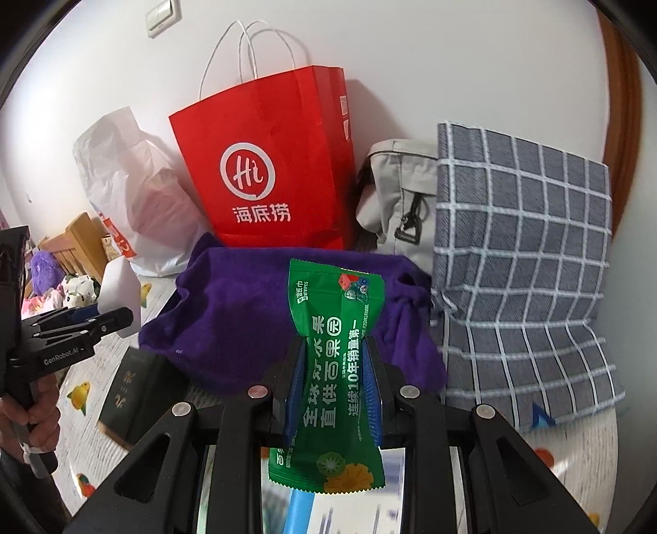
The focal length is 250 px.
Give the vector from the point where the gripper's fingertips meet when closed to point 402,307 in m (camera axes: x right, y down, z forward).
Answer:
(0.072, -0.007, 0.134)

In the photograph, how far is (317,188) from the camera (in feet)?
0.97

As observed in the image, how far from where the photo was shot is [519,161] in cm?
18.6

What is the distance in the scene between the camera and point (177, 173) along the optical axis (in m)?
0.43

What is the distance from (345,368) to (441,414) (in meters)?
0.05

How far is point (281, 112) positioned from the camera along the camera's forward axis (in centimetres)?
23.4

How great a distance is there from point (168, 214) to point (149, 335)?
199 millimetres

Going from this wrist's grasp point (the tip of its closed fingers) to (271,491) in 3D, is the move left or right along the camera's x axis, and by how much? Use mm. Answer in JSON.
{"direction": "left", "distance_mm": 59}

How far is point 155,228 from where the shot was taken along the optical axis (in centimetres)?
33.4

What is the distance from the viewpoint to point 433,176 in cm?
25.1

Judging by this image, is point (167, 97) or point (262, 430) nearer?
point (262, 430)

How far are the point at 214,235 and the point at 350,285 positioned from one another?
36.5 centimetres

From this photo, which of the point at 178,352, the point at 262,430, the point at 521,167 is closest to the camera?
the point at 262,430

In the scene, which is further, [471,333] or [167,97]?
[167,97]

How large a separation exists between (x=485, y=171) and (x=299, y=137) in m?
0.20

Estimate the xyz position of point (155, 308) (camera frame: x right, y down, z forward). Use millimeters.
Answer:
(-308, 51, 360)

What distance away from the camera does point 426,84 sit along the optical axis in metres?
0.26

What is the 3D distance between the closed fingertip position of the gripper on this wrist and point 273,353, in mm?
169

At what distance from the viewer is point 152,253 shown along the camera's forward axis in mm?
355

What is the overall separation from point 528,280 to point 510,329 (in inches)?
2.39

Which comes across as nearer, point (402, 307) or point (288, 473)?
point (288, 473)

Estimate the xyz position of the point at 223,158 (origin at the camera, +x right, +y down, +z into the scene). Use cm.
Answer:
(-14.7, -16.1, 28.8)

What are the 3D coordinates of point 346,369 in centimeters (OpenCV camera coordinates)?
(0.6, 3.9, 10.6)

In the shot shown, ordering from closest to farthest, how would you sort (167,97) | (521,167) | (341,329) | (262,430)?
(262,430), (341,329), (521,167), (167,97)

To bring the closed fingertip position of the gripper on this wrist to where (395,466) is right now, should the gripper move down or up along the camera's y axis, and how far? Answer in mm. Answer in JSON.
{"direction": "down", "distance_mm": 91}

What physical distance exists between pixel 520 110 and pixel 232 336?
1.736ft

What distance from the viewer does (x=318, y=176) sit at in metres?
0.29
